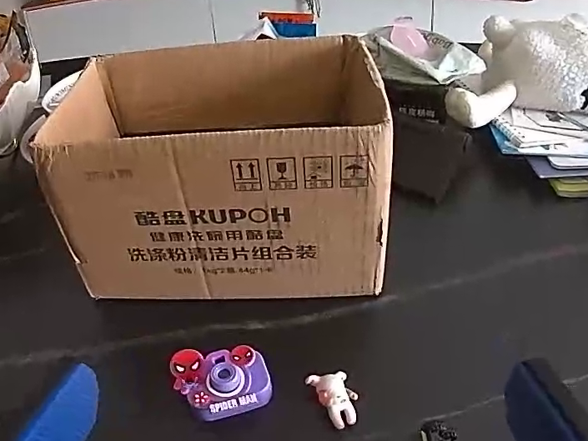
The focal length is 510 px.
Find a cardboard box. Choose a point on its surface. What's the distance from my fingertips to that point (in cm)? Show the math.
Where the fingertips would meet: at (306, 351), depth ≈ 12.9 cm
Cardboard box: at (212, 169), depth ≈ 30.7 cm
Ahead = object depth − fingertip depth = 30.7 − 12.9 = 17.8 cm
Right of the fingertips ≈ -5.6 cm
Down from the fingertips ≈ -6.1 cm
Total distance = √(ahead² + right² + down²) = √(17.8² + (-5.6)² + (-6.1)²) = 19.6 cm
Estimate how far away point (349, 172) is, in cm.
30.7
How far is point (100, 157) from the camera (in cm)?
30.2
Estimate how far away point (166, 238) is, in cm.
34.6
